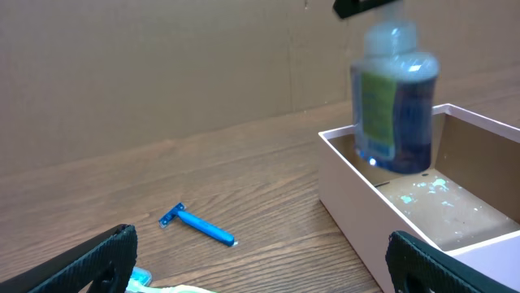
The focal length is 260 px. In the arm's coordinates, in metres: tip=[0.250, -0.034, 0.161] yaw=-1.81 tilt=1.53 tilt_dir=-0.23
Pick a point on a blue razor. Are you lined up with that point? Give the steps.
Blue razor: pixel (196, 222)
Where the gripper would land, going straight down: below the image
Gap right in the image ≈ -0.102 m
Gap up in the image ≈ 0.181 m
Image right, in the arm's axes = (cos(yaw), sin(yaw)) = (cos(-1.81), sin(-1.81)) = (-0.237, -0.972)
Image up, in the arm's axes = (-sin(yaw), cos(yaw)) = (0.972, -0.237)
Move = gap right × image right + gap up × image up = -0.102 × (-0.237, -0.972) + 0.181 × (0.972, -0.237) = (0.200, 0.056) m
Goal = tip + move = (0.250, -0.034) + (0.200, 0.056) = (0.450, 0.022) m
Distance to move = √(0.200² + 0.056²) = 0.208 m
Lined up (within 0.02 m)? 0.208 ≥ 0.02, so no
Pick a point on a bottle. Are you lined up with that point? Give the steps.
Bottle: pixel (394, 74)
Where the gripper would land, going straight down: below the image
Gap right in the image ≈ 0.111 m
Gap up in the image ≈ 0.151 m
Image right, in the arm's axes = (cos(yaw), sin(yaw)) = (cos(-1.81), sin(-1.81)) = (-0.237, -0.972)
Image up, in the arm's axes = (-sin(yaw), cos(yaw)) = (0.972, -0.237)
Move = gap right × image right + gap up × image up = 0.111 × (-0.237, -0.972) + 0.151 × (0.972, -0.237) = (0.120, -0.144) m
Goal = tip + move = (0.250, -0.034) + (0.120, -0.144) = (0.370, -0.178) m
Distance to move = √(0.120² + (-0.144)²) = 0.187 m
Lined up (within 0.02 m)? 0.187 ≥ 0.02, so no
